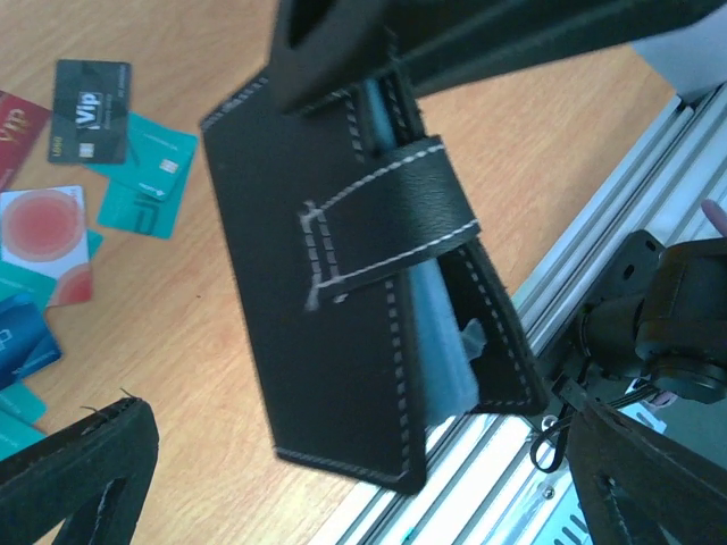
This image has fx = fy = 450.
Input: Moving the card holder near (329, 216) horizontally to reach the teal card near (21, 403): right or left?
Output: Left
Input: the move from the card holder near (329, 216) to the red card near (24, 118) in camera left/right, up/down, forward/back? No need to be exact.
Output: Left by 24 cm, up by 10 cm, forward by 23 cm
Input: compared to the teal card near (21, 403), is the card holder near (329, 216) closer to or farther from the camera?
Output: Closer
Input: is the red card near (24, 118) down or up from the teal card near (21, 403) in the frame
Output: Up
